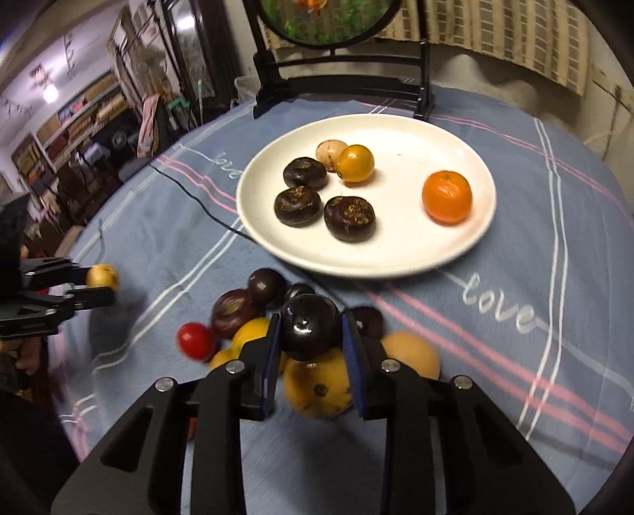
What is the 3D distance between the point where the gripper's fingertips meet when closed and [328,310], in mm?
17

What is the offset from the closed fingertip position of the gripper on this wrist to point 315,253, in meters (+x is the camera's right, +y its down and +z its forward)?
(0.000, -0.041, 0.070)

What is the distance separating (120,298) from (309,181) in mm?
259

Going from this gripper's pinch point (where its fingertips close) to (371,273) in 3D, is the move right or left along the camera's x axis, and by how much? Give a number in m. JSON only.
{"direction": "right", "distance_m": 0.034}

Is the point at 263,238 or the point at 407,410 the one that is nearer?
the point at 407,410

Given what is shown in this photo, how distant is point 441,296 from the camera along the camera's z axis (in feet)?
0.526

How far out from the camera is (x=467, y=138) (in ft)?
0.867

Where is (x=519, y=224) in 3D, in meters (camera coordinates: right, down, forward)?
(0.198, -0.033, 0.170)

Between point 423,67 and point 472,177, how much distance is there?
0.229m

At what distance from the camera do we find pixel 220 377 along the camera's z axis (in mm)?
71

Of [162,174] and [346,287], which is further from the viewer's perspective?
[162,174]

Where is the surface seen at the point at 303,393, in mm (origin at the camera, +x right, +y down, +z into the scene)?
(-6, 74, 119)

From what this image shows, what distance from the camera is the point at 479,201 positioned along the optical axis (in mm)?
175

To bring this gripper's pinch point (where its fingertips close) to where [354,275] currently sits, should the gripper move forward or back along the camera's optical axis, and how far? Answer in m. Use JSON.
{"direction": "forward", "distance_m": 0.020}

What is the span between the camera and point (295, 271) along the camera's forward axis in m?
0.201

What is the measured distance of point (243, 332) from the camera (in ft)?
0.463

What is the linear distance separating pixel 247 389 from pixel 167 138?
87.27 inches

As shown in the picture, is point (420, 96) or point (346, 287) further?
point (420, 96)

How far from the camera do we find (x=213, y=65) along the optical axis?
105.1cm

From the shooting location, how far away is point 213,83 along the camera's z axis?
1.174m

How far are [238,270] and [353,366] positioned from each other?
157mm

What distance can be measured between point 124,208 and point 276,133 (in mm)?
315

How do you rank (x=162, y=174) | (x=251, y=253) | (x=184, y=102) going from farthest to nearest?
(x=184, y=102), (x=162, y=174), (x=251, y=253)

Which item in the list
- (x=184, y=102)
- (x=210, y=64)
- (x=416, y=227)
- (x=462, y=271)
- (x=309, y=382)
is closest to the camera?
(x=309, y=382)

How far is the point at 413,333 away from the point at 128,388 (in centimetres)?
25.1

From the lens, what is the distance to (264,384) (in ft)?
0.239

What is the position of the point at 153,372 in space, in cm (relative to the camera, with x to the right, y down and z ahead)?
(-14.2, 10.1, 16.4)
